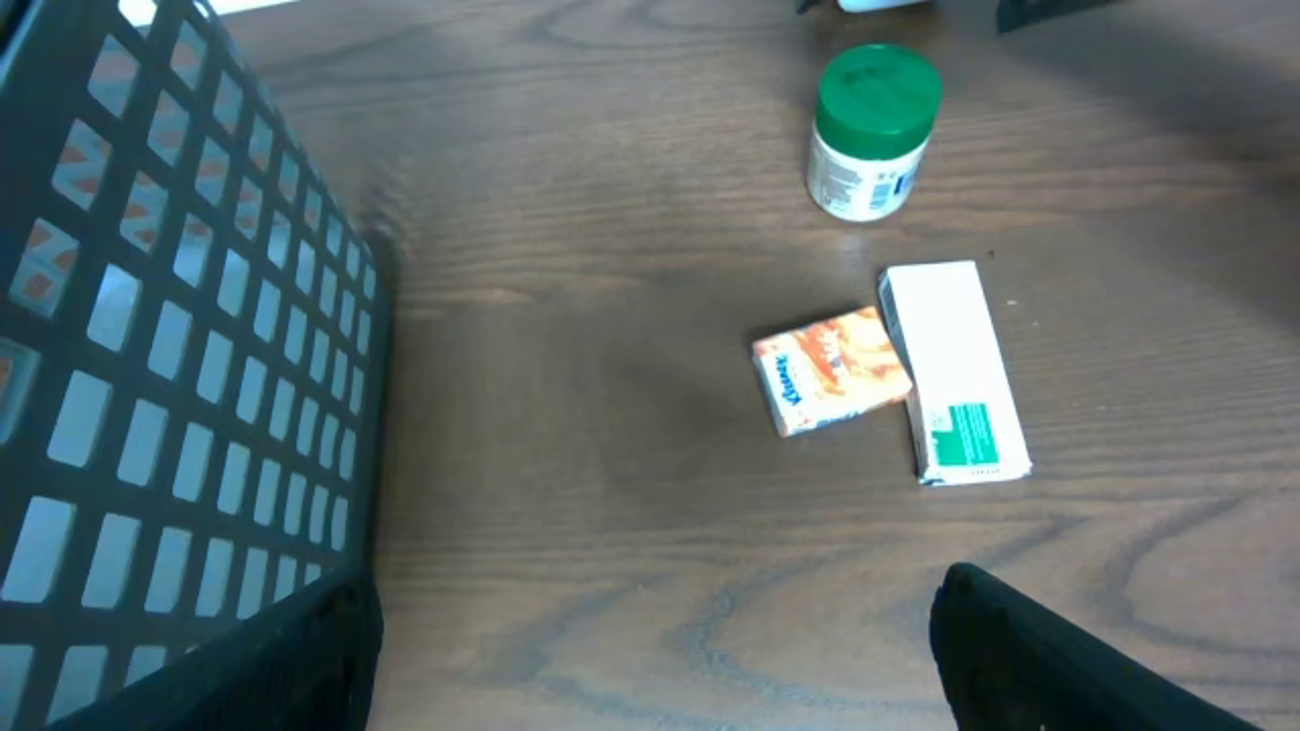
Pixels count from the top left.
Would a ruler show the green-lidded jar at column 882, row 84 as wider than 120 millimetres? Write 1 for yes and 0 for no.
0

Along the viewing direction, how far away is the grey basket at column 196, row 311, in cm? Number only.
23.7

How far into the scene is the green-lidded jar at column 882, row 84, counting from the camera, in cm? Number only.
36.6

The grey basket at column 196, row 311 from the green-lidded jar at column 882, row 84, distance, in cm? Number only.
34.8

